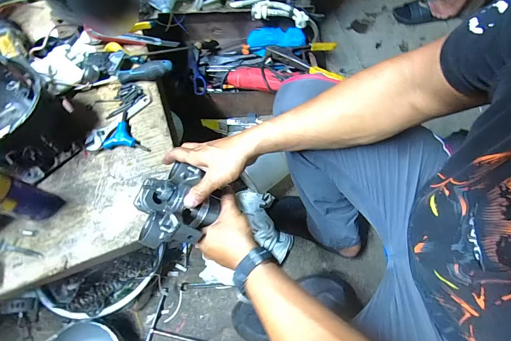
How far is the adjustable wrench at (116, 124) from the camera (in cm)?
56.7
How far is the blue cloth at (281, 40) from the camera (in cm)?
89.9
